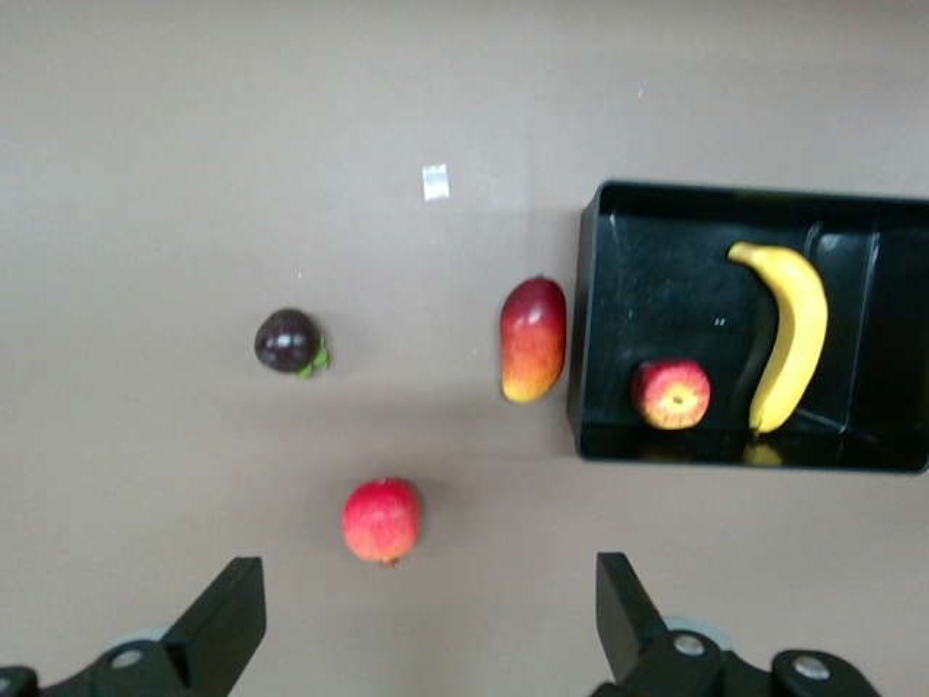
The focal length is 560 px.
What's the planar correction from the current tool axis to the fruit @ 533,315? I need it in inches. right: 2.7 inches / up: 2.6 inches
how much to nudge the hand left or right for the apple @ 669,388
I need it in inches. right: 7.7 inches
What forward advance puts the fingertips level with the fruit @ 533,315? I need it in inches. 14.0 inches
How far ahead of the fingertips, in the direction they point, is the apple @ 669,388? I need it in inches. 14.1 inches
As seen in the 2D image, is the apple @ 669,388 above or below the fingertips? above
